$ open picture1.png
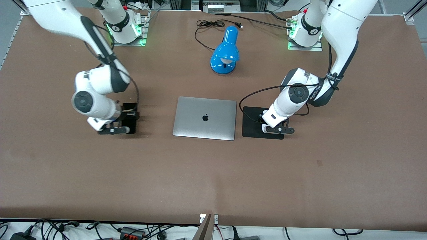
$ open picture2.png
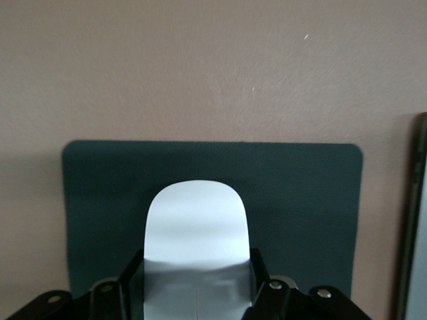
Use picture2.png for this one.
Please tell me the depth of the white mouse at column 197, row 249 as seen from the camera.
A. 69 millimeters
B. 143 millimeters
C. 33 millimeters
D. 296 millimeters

B

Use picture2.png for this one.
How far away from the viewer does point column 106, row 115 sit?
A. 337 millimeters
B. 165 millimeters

B

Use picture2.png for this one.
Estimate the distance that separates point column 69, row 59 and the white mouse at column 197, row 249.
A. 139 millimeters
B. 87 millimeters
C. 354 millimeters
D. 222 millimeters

A

